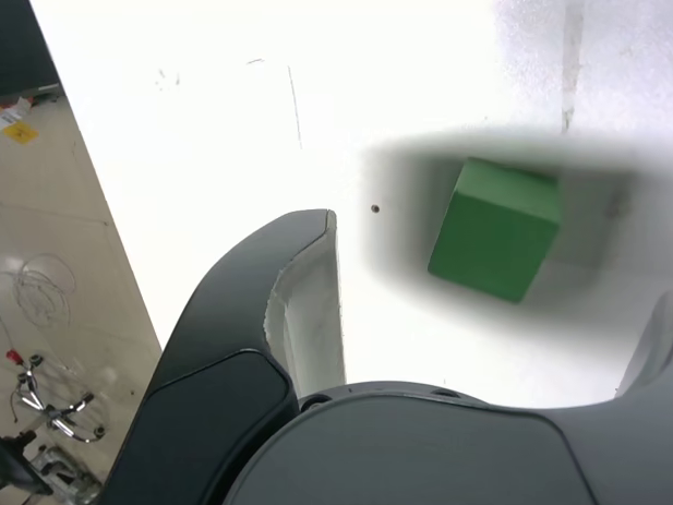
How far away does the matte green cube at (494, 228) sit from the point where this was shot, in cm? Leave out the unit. 16.2
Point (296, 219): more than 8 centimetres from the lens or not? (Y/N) Y.
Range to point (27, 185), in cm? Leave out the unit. 157.7
